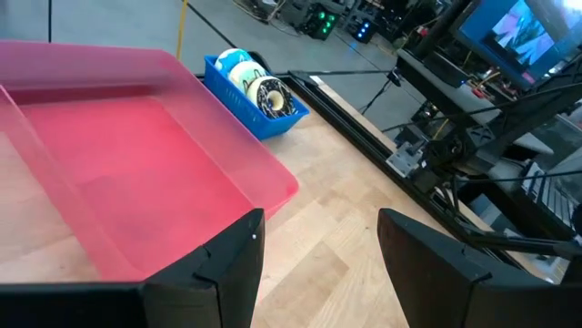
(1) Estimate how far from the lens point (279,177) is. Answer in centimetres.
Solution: 32.8 centimetres
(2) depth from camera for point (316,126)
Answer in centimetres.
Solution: 59.6 centimetres
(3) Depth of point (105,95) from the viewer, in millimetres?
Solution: 349 millimetres
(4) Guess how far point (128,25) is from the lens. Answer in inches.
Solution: 86.1 inches
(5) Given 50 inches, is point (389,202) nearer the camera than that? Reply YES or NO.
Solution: YES
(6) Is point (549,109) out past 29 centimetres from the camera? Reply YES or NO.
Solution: YES
